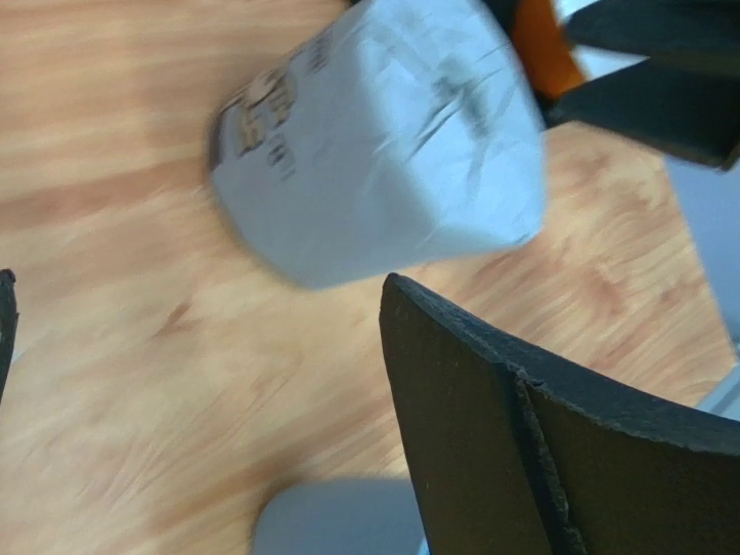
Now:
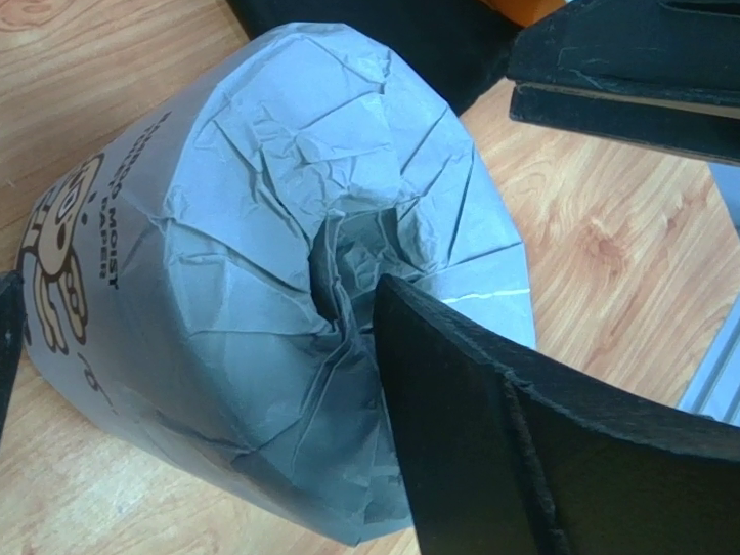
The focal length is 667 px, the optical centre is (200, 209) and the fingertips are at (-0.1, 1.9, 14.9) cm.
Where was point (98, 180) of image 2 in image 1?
[293, 67]
